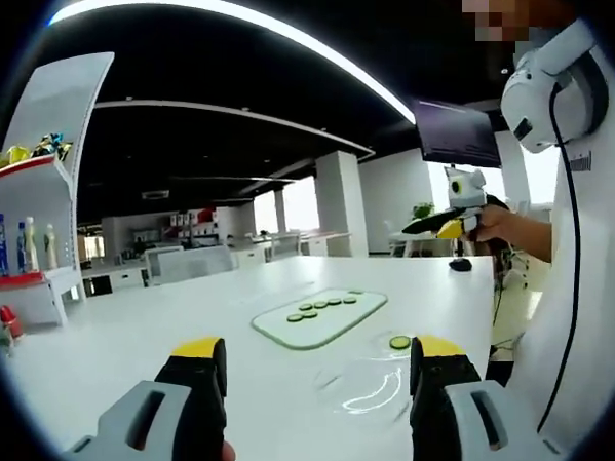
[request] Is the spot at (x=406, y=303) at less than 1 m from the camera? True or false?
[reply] true
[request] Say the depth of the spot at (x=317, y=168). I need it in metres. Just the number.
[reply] 5.18
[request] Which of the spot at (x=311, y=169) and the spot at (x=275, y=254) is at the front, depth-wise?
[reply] spot at (x=275, y=254)
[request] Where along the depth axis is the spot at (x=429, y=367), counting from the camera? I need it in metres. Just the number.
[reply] 0.07
